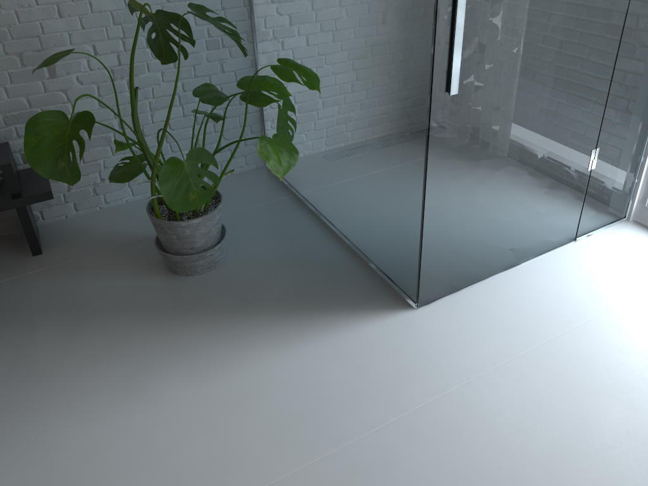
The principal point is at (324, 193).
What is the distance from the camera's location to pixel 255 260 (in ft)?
7.81

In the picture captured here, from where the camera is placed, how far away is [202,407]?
1.73 meters

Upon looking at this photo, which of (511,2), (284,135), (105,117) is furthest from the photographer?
(105,117)

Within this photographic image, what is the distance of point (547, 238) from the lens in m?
2.31

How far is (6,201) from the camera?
227 centimetres

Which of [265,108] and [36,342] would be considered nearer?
[36,342]

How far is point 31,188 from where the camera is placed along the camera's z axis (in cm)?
236

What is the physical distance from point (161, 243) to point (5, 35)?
3.48 ft

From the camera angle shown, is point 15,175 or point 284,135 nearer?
point 284,135

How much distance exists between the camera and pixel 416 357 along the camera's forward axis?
73.8 inches

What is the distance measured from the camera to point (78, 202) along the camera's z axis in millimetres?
2728

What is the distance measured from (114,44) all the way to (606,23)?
6.55 ft

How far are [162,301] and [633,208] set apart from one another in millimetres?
2071

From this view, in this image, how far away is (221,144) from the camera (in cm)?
297

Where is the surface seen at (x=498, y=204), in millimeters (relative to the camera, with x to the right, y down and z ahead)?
(641, 40, 2048)

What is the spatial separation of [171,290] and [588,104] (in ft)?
5.72

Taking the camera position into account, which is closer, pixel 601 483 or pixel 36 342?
pixel 601 483

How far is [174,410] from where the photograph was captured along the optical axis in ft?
5.65

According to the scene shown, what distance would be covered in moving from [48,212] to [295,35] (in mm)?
1456

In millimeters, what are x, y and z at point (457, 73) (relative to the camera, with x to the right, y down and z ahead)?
(396, -357, 1661)

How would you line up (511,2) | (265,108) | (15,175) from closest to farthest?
1. (511,2)
2. (15,175)
3. (265,108)

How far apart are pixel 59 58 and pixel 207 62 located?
0.97 metres

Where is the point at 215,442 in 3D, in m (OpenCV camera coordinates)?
(-0.31, 0.72, 1.62)
